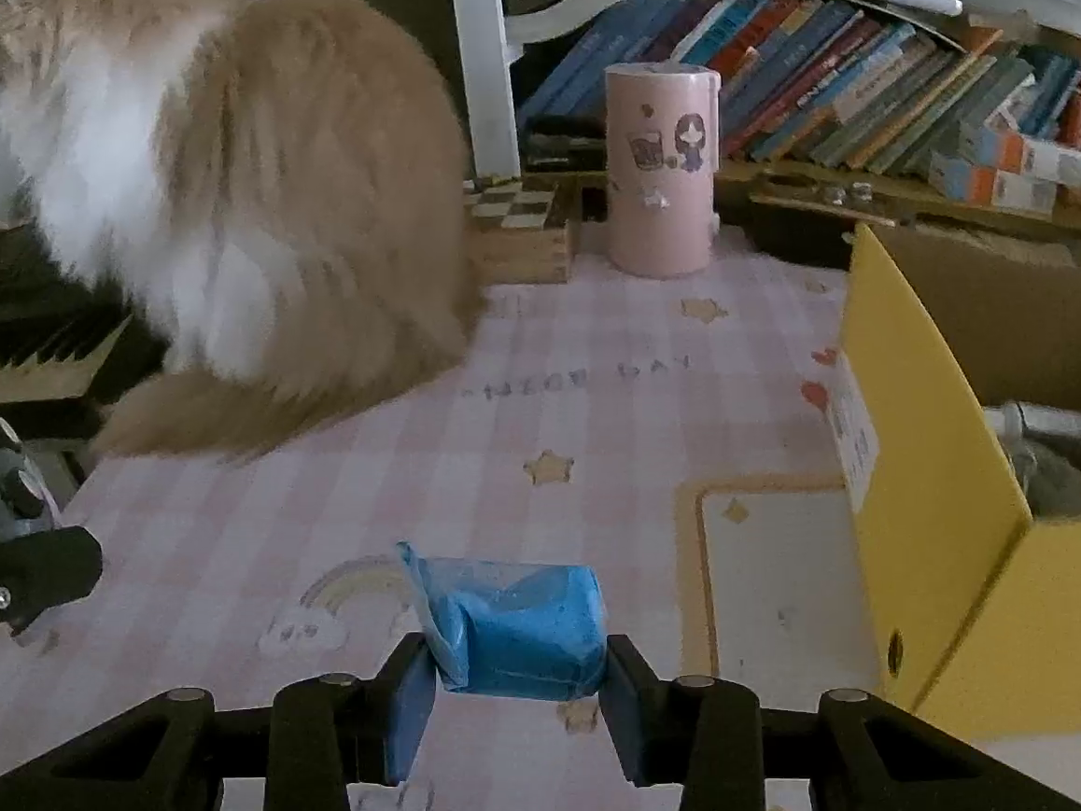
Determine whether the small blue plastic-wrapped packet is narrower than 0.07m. Yes.
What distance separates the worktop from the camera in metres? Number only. 0.404
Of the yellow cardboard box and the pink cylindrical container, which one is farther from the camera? pink cylindrical container
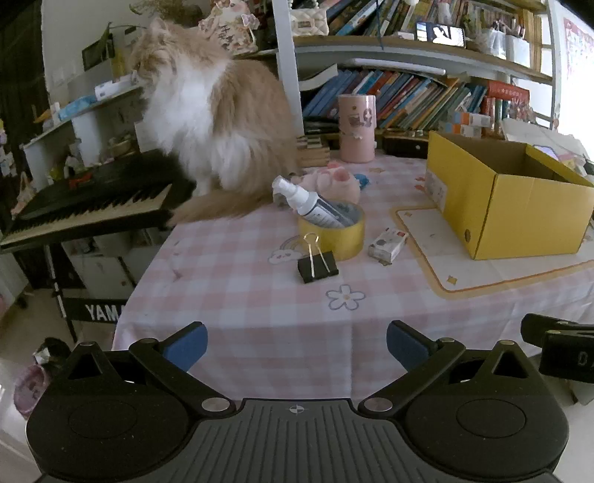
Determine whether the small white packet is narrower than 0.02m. No.
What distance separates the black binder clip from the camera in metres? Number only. 0.305
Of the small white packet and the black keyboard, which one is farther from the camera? black keyboard
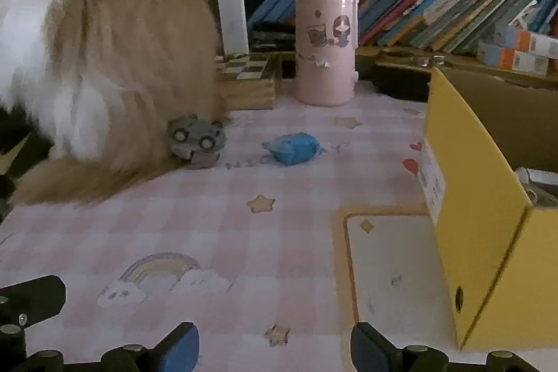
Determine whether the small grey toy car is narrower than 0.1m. Yes.
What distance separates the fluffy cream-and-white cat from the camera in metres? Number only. 0.314
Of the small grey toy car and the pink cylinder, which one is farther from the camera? pink cylinder
